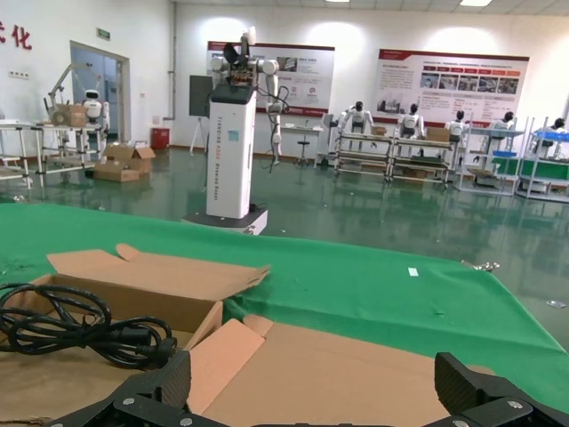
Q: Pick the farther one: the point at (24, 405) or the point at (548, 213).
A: The point at (548, 213).
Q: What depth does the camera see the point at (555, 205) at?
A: 5.00 meters.
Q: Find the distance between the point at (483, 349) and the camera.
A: 0.47 meters.
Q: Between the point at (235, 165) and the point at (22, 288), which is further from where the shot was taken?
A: The point at (235, 165).
